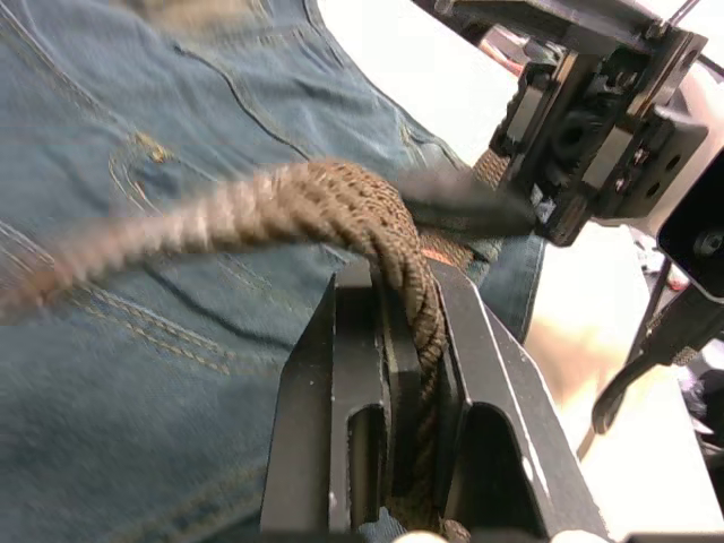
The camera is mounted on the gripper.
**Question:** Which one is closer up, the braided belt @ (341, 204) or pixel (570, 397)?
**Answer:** the braided belt @ (341, 204)

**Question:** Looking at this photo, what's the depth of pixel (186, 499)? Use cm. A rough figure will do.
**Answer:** about 14 cm

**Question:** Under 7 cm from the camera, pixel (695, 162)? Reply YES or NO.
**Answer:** NO

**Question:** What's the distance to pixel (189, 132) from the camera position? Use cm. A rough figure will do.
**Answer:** about 25 cm

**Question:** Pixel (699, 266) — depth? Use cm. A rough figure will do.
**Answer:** about 13 cm

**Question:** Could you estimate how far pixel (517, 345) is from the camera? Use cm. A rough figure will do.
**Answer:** about 7 cm

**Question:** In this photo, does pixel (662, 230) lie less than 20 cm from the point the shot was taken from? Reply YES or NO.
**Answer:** YES

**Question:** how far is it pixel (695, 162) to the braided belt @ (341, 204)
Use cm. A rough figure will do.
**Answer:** about 13 cm

